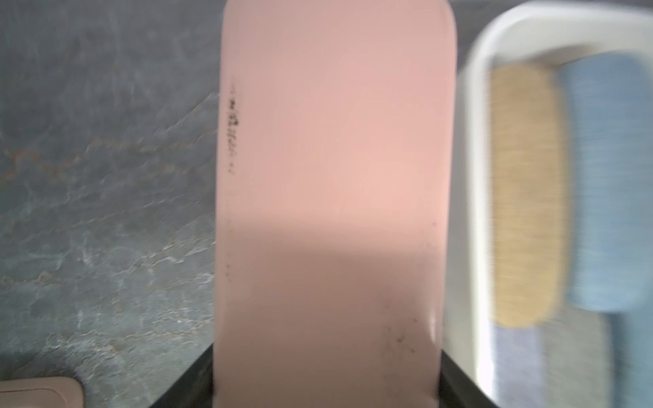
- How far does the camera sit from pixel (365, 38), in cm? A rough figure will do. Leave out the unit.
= 7
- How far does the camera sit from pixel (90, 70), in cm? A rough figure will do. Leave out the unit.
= 17
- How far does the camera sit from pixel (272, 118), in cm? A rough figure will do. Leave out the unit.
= 7
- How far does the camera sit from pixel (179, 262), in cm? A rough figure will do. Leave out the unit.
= 18
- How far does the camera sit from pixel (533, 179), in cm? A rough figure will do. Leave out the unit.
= 14
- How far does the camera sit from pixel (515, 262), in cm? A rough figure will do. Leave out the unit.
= 14
